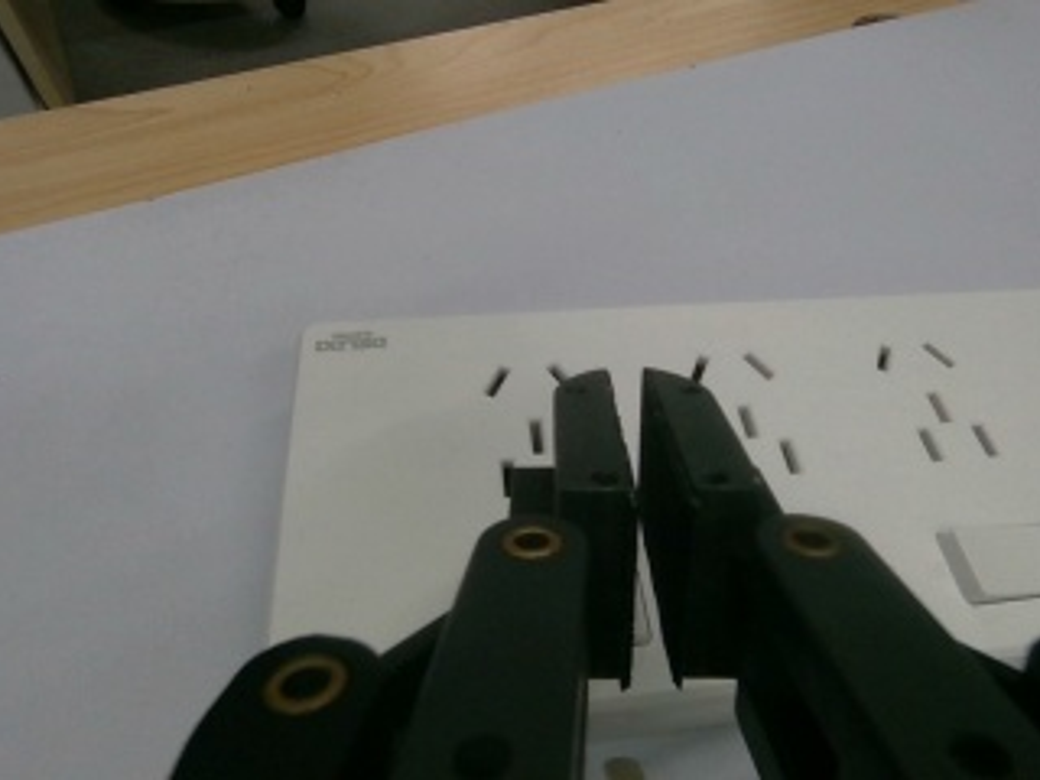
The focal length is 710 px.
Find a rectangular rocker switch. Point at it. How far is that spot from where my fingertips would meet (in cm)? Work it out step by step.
Where the fingertips would meet: pixel (613, 437), depth ≈ 11.4 cm
Rectangular rocker switch: pixel (1022, 563), depth ≈ 13.0 cm
Ahead = object depth − fingertip depth = 13.0 − 11.4 = 1.6 cm
Right of the fingertips ≈ 7.8 cm
Down from the fingertips ≈ 2.5 cm
Straight-line distance = √(ahead² + right² + down²) = √(1.6² + 7.8² + 2.5²) = 8.3 cm
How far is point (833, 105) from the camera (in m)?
0.269
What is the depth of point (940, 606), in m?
0.126
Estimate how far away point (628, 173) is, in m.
0.235
